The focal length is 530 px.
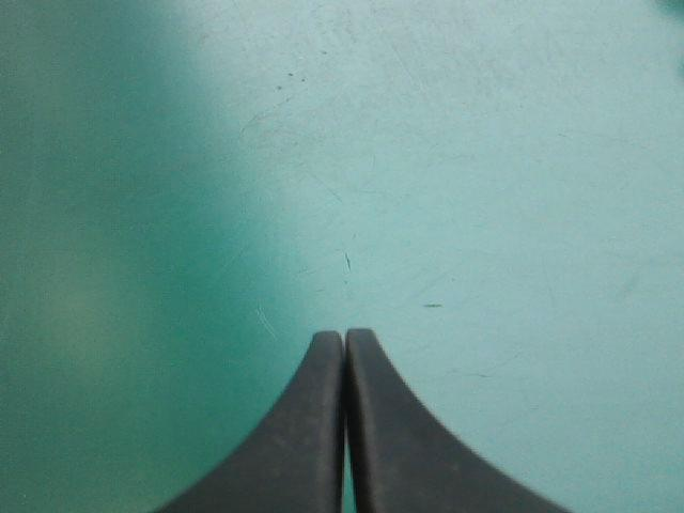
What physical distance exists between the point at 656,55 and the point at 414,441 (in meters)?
0.37

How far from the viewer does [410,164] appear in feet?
1.05

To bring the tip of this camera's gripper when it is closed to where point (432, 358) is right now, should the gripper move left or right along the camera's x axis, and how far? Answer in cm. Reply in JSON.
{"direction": "right", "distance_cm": 4.5}

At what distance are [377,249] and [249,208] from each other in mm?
80

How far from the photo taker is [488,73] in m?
0.35

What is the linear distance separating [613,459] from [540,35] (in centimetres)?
26.8

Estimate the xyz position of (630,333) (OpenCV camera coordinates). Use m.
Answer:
(0.144, 0.051, 0.263)

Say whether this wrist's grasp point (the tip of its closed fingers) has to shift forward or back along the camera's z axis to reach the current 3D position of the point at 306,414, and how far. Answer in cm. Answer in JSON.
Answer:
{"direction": "back", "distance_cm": 3.8}

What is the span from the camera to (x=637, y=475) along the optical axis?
0.761ft

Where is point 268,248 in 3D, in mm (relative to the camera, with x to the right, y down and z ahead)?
(-39, 10, 297)

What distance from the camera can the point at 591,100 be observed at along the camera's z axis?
0.34 meters

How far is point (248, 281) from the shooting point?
28.8cm

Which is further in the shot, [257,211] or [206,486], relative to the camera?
[257,211]

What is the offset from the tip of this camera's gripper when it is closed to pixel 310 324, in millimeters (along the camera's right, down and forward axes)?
(-16, 18, 154)

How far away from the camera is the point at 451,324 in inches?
10.63

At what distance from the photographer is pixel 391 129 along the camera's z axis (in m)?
0.33

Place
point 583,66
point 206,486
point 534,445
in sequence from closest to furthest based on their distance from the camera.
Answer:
point 206,486 → point 534,445 → point 583,66

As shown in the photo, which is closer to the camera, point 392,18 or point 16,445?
point 16,445

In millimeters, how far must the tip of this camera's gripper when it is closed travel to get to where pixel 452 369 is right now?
154

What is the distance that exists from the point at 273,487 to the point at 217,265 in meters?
0.24

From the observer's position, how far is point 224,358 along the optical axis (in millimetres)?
268

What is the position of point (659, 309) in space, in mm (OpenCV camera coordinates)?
(161, 40, 268)

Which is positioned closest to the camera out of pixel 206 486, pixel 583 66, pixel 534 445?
pixel 206 486

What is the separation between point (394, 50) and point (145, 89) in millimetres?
172

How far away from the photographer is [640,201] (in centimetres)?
29.8

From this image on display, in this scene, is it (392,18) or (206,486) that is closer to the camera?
(206,486)

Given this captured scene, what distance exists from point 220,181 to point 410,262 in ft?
0.41
